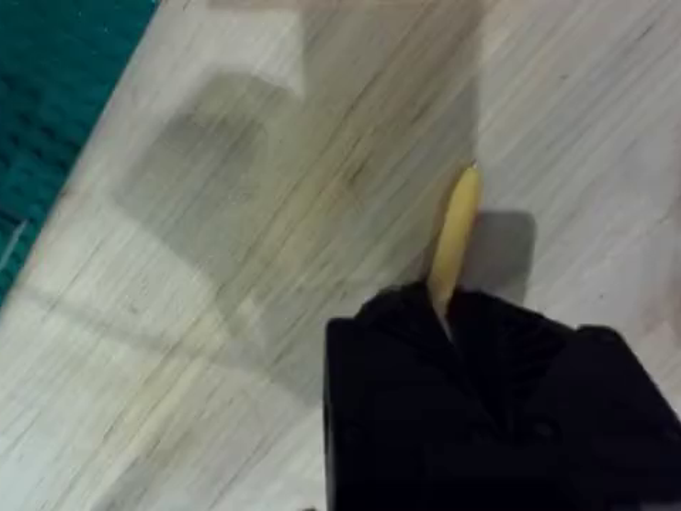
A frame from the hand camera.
I'm checking: the pen near (x=453, y=243) further than 10 centimetres from the camera?
Answer: yes
I'm checking: the surface at (x=29, y=132) further than 8 centimetres from the camera?
Answer: yes
I'm checking: the surface at (x=607, y=26) further than 10 centimetres from the camera?
Answer: yes
I'm checking: the surface at (x=61, y=273) further than 8 centimetres from the camera?
Answer: yes
I'm checking: the surface at (x=397, y=273) further than 8 centimetres from the camera?
Answer: yes
I'm checking: the surface at (x=270, y=193) further than 30 centimetres from the camera?
Answer: no
Distance of the surface at (x=173, y=207) from the lens in cm? Leave out the unit.
Answer: 18.3
